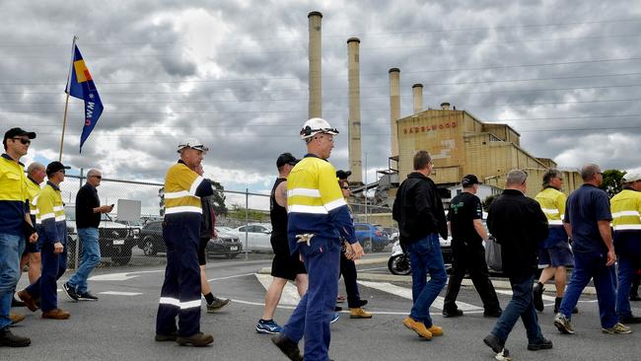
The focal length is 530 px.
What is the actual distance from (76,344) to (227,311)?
2304 mm

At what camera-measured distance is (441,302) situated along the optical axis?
8.11 m

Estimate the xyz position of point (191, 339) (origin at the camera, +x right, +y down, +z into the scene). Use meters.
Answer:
(-1.20, 1.49, 4.95)

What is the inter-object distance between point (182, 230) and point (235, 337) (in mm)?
1274

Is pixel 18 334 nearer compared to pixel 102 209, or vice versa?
pixel 18 334

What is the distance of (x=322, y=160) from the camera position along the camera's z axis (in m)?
4.23

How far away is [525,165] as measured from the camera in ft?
197

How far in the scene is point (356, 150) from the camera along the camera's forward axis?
61.0 m

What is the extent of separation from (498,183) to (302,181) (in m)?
54.9

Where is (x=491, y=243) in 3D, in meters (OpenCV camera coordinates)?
(2.53, 0.93, 7.86)

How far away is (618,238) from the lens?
253 inches

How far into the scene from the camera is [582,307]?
24.9 feet

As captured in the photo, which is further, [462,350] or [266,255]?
[266,255]

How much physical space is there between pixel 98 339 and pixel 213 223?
2.36 meters

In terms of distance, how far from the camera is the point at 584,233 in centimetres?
601

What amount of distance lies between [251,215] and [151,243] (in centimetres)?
408

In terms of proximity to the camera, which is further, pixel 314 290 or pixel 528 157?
pixel 528 157

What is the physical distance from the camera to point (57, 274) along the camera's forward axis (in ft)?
21.2

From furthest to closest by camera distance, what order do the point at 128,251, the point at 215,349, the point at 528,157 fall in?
the point at 528,157, the point at 128,251, the point at 215,349

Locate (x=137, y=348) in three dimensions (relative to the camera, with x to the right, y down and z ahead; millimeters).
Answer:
(-1692, 1555, 4910)

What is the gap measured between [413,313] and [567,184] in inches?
2338

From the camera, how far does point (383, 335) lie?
5.68 metres

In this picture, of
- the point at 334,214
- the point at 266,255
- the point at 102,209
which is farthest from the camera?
the point at 266,255
